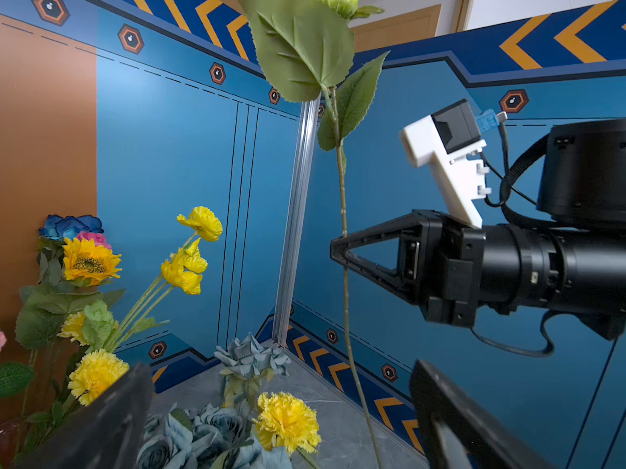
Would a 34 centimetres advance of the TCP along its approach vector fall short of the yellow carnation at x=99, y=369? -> No
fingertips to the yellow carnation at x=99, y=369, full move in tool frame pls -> 21.9 centimetres to the left; 20.4 centimetres down; 15.2 centimetres forward
